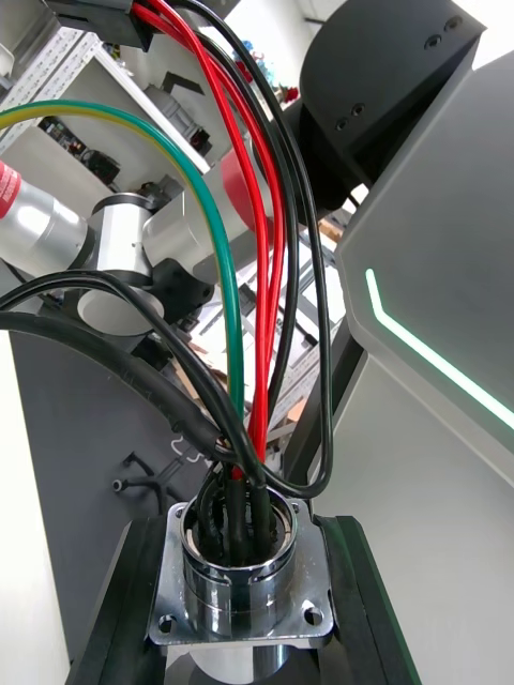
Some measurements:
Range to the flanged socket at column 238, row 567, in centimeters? 8.7 centimeters
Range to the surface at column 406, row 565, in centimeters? 17.0 centimeters
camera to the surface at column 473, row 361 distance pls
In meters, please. 0.151 meters
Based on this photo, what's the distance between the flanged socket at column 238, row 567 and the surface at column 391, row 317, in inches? 4.9 inches
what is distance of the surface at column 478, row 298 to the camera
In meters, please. 0.153 meters
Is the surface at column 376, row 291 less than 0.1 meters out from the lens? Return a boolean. false
